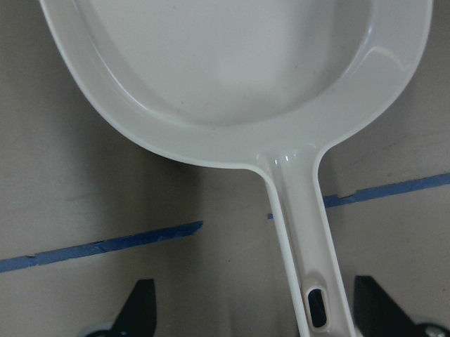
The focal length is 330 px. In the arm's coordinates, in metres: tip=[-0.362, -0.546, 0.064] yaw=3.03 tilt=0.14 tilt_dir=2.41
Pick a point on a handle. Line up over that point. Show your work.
Handle: pixel (320, 305)
Where the gripper would land: (233, 229)
Gap right in the image ≈ 0.036 m
Gap up in the image ≈ -0.014 m
Image right, in the arm's axes = (cos(yaw), sin(yaw)) = (cos(3.03), sin(3.03)) = (-0.994, 0.111)
Image up, in the arm's axes = (-sin(yaw), cos(yaw)) = (-0.111, -0.994)
Move = gap right × image right + gap up × image up = 0.036 × (-0.994, 0.111) + (-0.014) × (-0.111, -0.994) = (-0.034, 0.018) m
New position = tip + move = (-0.362, -0.546) + (-0.034, 0.018) = (-0.396, -0.528) m
Distance to move = √((-0.034)² + 0.018²) = 0.038 m
Lined up already (within 0.02 m)? 0.038 ≥ 0.02, so no
